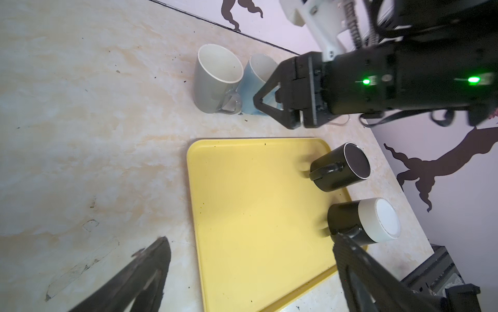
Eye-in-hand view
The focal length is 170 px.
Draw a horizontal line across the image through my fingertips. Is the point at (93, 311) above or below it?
Below.
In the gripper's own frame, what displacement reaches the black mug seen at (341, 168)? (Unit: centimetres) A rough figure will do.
Right: 18 cm; down: 10 cm; forward: 23 cm.
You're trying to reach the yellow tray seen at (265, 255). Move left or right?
Right.
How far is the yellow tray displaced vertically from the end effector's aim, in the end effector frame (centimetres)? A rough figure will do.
Down: 19 cm.
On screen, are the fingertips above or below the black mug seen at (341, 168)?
Below.
